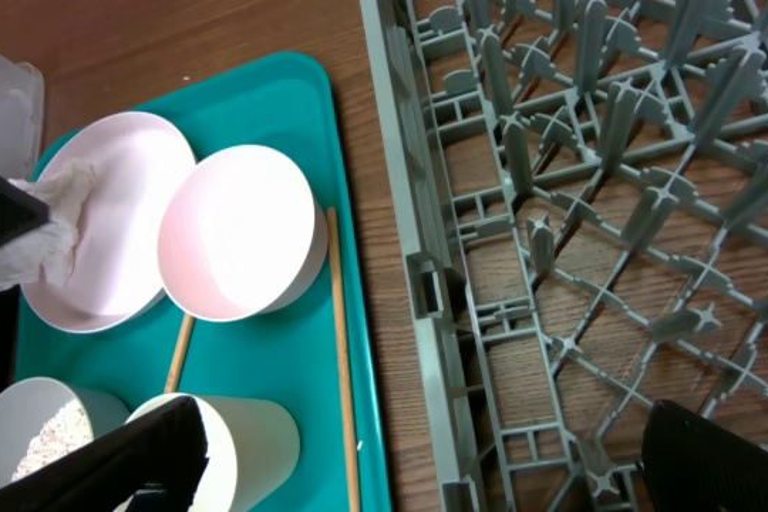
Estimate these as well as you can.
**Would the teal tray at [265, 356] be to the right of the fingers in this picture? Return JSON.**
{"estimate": false}

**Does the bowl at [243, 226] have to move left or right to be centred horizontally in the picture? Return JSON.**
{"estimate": "right"}

